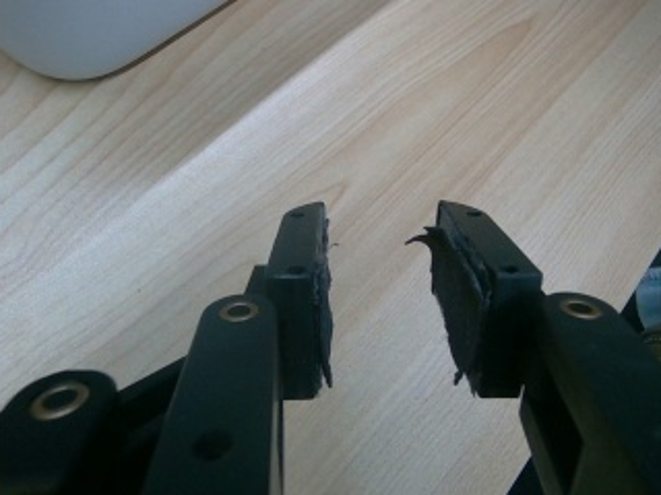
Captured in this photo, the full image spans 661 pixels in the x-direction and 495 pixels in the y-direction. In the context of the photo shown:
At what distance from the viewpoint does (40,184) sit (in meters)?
0.17

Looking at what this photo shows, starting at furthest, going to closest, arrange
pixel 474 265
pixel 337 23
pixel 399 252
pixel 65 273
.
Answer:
pixel 337 23
pixel 399 252
pixel 65 273
pixel 474 265

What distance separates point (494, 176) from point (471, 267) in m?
0.13

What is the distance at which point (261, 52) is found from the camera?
7.76 inches

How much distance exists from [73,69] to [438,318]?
0.17 metres

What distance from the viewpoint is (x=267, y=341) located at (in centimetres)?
6.8

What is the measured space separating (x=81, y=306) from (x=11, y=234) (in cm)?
3.6

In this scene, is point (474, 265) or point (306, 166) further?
point (306, 166)

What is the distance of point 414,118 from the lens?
0.20 metres

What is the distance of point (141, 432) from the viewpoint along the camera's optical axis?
0.215 ft

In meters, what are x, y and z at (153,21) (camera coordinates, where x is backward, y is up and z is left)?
(-0.174, 0.087, 0.068)

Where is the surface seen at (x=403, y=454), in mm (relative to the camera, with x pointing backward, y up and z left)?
(-161, -75, -27)

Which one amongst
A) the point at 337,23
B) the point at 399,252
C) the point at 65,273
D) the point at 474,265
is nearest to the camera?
the point at 474,265

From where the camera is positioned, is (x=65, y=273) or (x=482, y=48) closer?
(x=65, y=273)

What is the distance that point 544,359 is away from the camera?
71 millimetres

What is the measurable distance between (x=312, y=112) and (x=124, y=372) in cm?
12.4

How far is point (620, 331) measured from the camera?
0.07 m

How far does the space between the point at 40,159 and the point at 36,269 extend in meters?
0.04

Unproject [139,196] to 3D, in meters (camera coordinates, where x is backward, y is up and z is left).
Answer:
(-0.171, 0.019, 0.071)

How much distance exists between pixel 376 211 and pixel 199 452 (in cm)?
14.4

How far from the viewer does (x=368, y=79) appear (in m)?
0.20

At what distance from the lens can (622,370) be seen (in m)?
0.06
